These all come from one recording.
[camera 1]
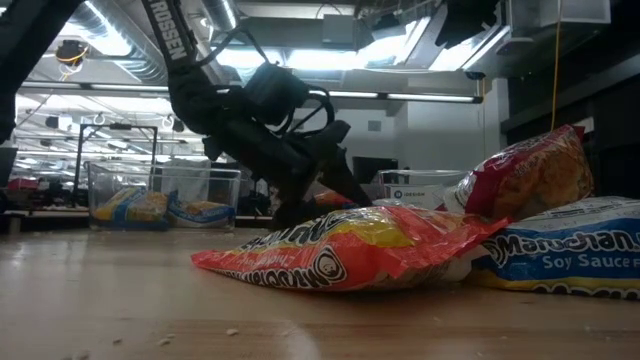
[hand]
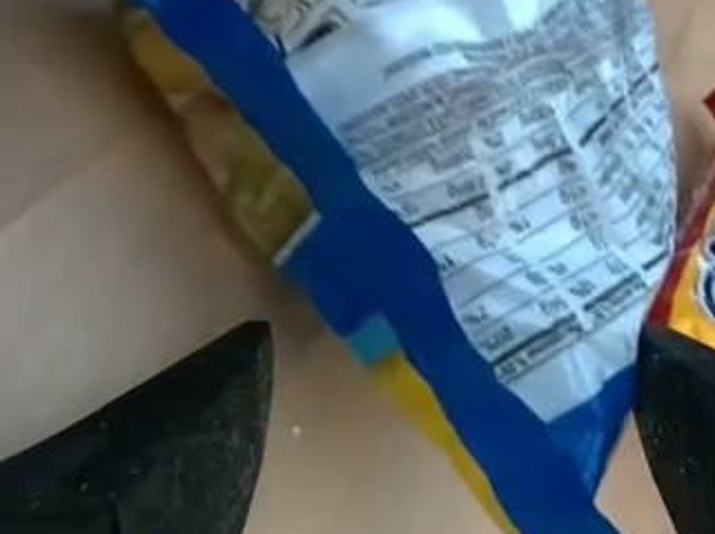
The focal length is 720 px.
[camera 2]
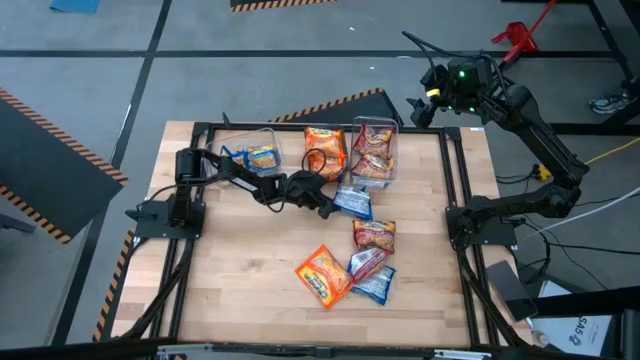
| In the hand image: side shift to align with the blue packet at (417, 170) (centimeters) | left 0.5 |
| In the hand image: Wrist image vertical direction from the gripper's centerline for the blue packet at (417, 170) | up |
